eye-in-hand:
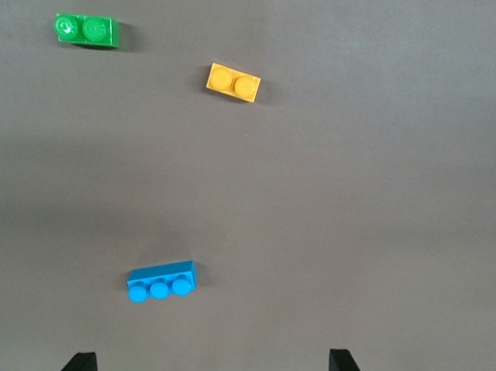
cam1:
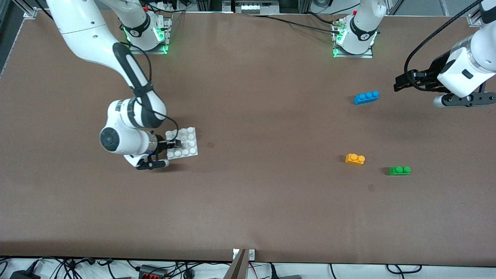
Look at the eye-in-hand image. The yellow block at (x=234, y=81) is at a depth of 494mm.
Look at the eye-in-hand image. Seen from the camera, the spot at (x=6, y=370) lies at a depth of 624mm.
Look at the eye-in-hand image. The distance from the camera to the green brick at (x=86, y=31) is 454mm.
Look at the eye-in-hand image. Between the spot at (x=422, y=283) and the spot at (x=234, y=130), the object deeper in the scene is the spot at (x=422, y=283).
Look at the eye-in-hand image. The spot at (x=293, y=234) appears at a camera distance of 592mm.
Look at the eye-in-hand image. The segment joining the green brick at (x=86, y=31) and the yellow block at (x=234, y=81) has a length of 180mm.
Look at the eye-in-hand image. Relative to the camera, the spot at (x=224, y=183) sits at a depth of 564mm.
